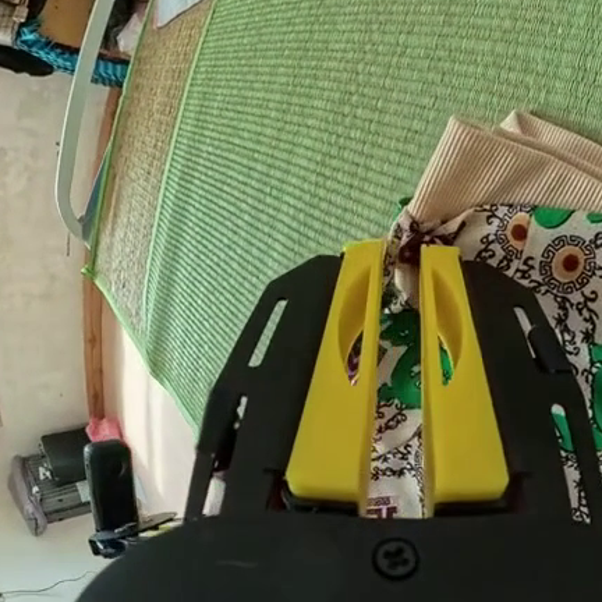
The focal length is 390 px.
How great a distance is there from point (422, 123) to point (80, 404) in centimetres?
369.9

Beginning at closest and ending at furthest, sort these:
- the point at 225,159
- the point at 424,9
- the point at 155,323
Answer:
1. the point at 424,9
2. the point at 225,159
3. the point at 155,323

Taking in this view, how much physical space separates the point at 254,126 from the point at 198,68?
15.9cm

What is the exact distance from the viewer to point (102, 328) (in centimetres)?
290.5

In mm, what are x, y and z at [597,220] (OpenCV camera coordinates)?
(118, -31, 125)

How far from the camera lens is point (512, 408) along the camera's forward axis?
67 millimetres

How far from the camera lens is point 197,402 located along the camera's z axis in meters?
0.436

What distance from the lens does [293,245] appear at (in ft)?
0.961

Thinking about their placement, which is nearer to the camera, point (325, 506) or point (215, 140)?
point (325, 506)

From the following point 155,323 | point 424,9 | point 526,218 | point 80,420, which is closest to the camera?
point 526,218

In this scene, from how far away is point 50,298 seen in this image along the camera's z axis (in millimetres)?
2737

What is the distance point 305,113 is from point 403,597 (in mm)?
292

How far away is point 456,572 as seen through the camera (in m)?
0.044

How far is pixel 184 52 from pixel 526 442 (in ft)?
1.789

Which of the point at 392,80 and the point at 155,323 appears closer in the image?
the point at 392,80

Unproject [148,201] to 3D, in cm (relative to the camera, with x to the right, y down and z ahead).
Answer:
(-21.0, -12.7, 51.1)

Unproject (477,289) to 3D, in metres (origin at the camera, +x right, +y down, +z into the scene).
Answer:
(0.044, -0.003, 0.093)

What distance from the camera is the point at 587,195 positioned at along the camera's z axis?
126 millimetres

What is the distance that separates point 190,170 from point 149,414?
86.09 inches

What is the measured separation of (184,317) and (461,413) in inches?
15.86

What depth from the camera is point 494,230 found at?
0.157 m

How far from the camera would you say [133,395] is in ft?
8.158

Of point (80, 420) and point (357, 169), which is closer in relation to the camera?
point (357, 169)
